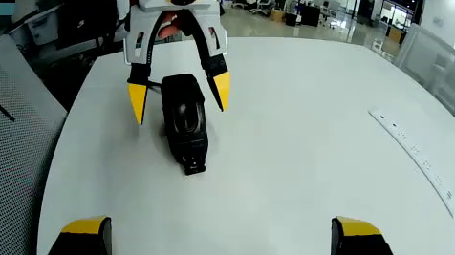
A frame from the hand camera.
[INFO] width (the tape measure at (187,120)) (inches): 1.9
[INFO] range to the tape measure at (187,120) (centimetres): 21.2
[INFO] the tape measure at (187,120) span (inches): 4.4
